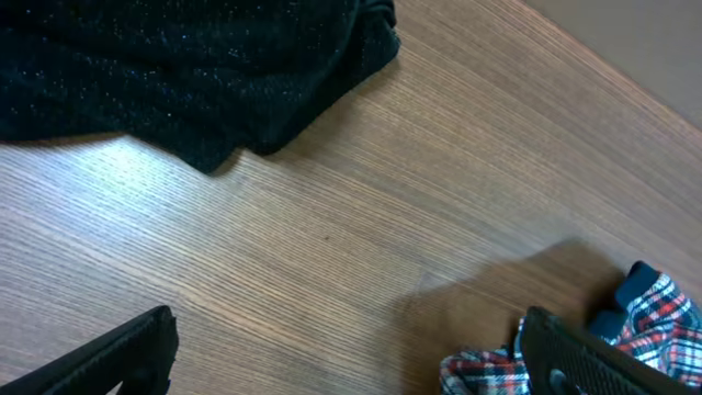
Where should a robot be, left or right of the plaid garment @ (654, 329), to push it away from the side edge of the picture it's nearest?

Right.

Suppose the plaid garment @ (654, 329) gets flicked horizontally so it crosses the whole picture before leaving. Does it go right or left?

Left.

